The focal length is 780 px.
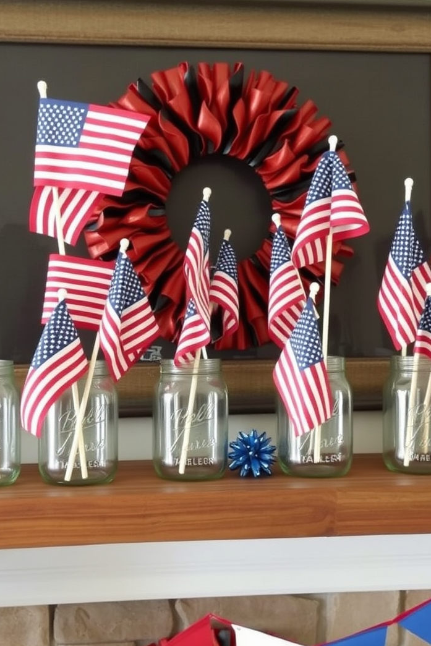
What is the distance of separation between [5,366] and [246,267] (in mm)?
392

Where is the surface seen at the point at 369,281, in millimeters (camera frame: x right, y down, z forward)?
(249, -67, 1266)

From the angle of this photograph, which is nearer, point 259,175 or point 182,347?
point 182,347

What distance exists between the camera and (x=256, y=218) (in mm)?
1244

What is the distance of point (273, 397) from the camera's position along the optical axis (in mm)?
1235

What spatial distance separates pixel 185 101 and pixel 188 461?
535 millimetres

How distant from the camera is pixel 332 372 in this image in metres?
1.13

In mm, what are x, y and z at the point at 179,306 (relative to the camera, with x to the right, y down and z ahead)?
(-56, -25, 1206)

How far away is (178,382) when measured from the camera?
112 cm

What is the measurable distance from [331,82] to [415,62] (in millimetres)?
143

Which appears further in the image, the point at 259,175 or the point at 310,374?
the point at 259,175

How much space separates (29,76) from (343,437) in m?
0.72

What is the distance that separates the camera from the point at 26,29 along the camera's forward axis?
121 centimetres

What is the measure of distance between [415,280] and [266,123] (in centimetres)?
33

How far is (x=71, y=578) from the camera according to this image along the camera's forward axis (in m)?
1.15

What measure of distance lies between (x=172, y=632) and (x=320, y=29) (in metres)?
0.98

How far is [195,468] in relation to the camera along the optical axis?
1.08m

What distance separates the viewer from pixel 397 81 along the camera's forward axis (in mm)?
1276

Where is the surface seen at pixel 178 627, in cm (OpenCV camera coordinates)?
(-6, 49, 122)

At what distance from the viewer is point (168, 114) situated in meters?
1.20

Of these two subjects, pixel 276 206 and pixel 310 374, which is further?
pixel 276 206
